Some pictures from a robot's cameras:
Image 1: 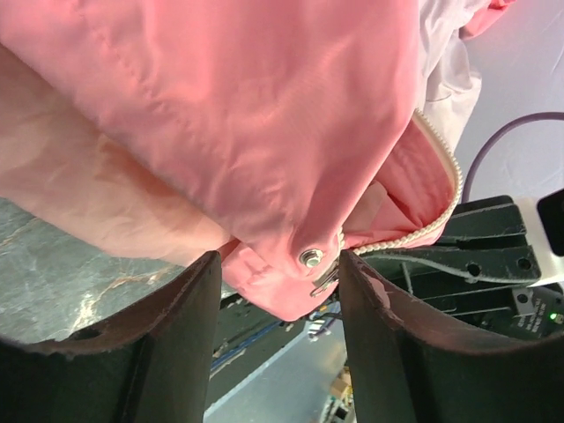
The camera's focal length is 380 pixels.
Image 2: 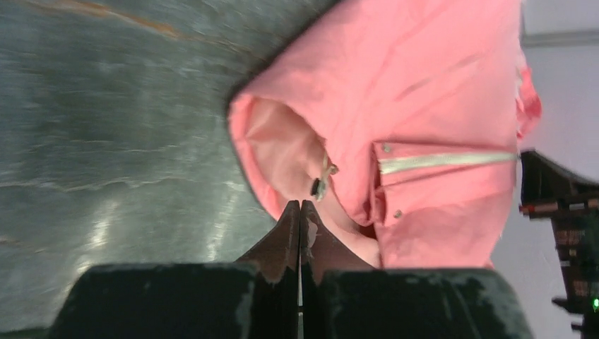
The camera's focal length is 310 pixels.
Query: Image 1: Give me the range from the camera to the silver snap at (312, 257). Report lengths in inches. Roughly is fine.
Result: Roughly 7in.
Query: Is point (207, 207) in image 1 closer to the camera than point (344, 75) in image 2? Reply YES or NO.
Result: YES.
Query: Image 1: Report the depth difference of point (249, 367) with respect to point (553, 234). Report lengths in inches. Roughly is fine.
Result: Roughly 6in.
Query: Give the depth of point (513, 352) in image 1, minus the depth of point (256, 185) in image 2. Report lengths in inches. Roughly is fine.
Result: -7in.
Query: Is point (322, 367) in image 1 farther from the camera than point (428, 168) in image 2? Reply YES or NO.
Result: YES.
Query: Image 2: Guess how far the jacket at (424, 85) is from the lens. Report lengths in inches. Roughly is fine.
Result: Roughly 12in.
